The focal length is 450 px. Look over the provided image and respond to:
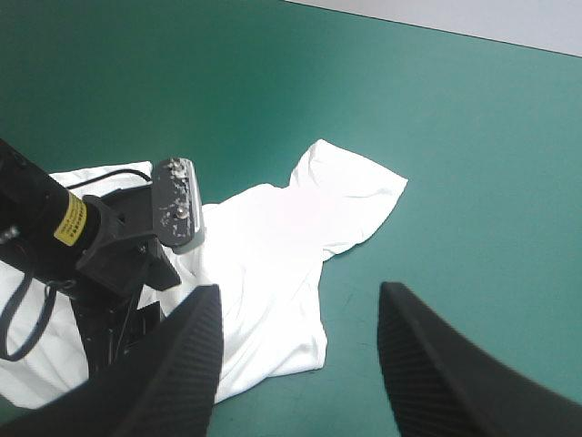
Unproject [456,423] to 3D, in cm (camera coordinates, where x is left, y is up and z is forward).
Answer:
(-2.5, -3.4, 6.8)

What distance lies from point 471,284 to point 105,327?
345 millimetres

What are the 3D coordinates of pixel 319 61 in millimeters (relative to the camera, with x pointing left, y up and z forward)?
(-40, 186, 616)

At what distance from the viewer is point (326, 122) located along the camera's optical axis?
567 mm

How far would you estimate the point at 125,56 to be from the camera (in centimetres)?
64.1

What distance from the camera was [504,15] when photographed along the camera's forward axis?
630mm

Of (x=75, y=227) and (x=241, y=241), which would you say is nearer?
(x=75, y=227)

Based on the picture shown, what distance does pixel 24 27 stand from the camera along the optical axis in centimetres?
68.2

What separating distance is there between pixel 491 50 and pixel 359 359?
1.450ft

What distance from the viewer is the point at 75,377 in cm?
42.9

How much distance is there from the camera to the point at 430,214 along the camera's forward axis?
1.639 ft

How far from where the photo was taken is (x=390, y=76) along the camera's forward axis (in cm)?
59.6

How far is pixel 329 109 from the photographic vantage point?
576 millimetres

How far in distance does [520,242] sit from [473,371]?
0.46 meters

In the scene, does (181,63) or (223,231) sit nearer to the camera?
(223,231)

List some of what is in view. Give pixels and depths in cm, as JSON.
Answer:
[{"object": "T-shirt", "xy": [283, 228], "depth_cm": 49.4}]

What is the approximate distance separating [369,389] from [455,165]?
0.27 m

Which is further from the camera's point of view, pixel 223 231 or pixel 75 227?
pixel 223 231
